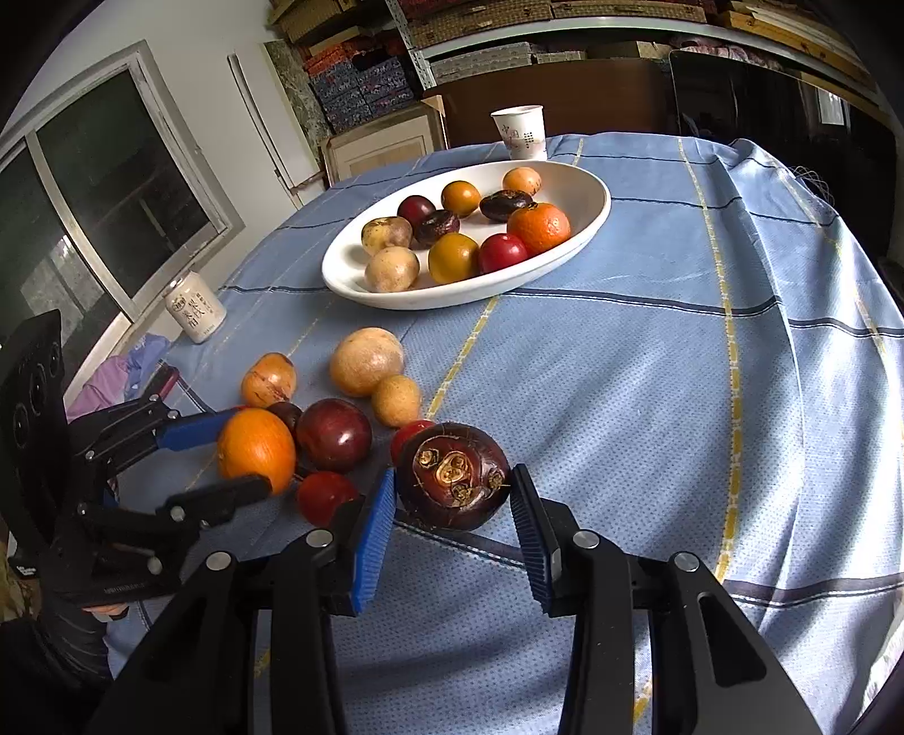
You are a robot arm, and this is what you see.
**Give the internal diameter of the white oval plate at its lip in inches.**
9.8

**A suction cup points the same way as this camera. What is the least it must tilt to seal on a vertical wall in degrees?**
45

